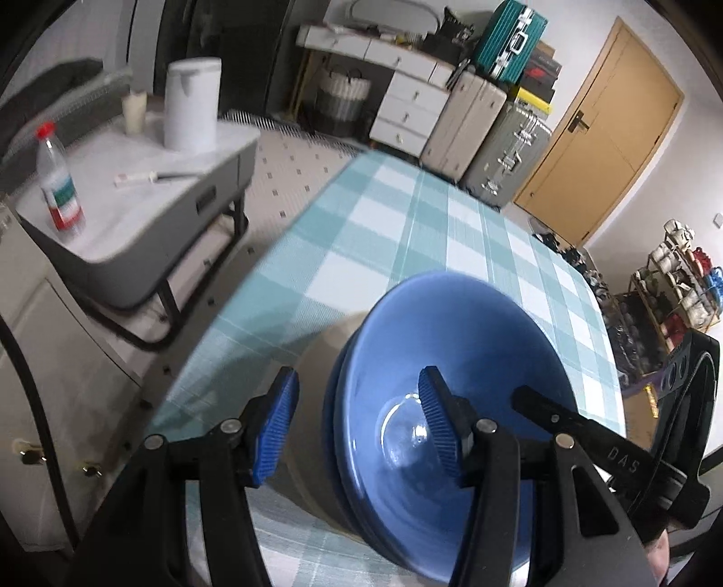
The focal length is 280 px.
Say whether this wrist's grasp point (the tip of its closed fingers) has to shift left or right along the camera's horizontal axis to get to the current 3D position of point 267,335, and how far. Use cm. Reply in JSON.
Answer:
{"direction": "left", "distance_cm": 7.8}

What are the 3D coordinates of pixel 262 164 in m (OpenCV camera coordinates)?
(-0.454, -0.642, 1.142)

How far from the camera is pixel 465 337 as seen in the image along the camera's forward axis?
17.2cm

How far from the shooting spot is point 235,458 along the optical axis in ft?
0.20

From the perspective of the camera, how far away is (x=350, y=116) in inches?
56.80

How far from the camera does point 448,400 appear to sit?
0.09 m

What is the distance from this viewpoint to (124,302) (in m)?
0.35

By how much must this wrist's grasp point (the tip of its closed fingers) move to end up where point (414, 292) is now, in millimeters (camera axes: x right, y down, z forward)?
(30, -39, 18)

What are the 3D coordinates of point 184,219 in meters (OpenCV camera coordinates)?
(-0.340, -0.158, 0.448)

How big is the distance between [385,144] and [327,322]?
1.64 metres

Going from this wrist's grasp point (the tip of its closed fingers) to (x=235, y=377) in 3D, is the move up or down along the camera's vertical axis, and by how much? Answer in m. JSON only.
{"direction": "down", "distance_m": 0.025}

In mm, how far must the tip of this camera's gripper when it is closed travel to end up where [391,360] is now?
31

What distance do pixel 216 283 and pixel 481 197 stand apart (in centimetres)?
156.9

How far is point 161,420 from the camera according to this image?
0.508 feet

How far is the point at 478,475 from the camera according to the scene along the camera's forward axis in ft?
0.20

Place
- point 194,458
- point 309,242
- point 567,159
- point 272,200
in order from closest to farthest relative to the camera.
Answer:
point 194,458
point 309,242
point 272,200
point 567,159

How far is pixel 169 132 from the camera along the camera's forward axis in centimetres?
43.4

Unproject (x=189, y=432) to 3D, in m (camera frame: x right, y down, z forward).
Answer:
(-0.124, 0.096, 0.158)

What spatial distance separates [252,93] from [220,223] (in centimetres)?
120.0

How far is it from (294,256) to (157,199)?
0.34m

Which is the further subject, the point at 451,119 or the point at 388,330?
the point at 451,119

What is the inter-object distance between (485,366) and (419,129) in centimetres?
161.6

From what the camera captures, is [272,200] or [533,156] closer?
[272,200]

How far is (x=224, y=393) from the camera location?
7.32 inches

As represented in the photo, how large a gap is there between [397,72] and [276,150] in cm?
80.8

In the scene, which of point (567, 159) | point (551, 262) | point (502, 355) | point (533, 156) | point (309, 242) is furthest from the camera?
point (567, 159)

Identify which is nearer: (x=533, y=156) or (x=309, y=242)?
(x=309, y=242)
